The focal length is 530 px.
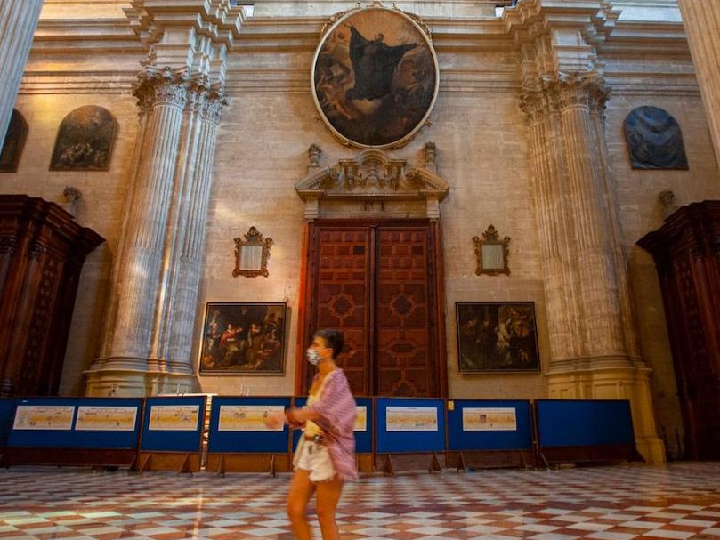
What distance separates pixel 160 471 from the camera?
27.0ft

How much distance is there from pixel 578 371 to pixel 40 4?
10.2 metres

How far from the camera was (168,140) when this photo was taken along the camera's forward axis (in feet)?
40.3

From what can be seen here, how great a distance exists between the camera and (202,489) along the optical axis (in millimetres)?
6246

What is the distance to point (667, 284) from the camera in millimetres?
10752

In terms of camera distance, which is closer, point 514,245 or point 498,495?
point 498,495

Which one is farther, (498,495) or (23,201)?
(23,201)

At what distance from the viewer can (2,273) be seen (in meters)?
10.1

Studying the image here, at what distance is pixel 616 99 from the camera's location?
42.1 ft

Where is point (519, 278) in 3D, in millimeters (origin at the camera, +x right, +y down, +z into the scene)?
(3591, 198, 11658)

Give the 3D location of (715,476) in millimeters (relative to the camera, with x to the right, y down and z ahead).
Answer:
(4514, 2624, 6391)

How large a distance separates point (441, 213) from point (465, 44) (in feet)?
15.9

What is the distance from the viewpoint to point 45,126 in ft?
45.0

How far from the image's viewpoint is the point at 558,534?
3.41m

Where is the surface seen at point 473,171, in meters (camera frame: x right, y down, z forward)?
(2.77, -2.38, 12.62)

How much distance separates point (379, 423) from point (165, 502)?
11.4 feet

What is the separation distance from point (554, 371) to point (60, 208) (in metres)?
10.3

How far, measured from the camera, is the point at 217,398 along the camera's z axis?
8416 mm

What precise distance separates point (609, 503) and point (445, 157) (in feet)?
31.4

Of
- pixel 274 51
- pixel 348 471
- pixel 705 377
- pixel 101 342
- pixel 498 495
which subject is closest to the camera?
pixel 348 471

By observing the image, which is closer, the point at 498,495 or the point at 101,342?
the point at 498,495

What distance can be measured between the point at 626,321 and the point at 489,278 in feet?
9.77

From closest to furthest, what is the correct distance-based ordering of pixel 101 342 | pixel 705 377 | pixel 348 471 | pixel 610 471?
pixel 348 471 → pixel 610 471 → pixel 705 377 → pixel 101 342
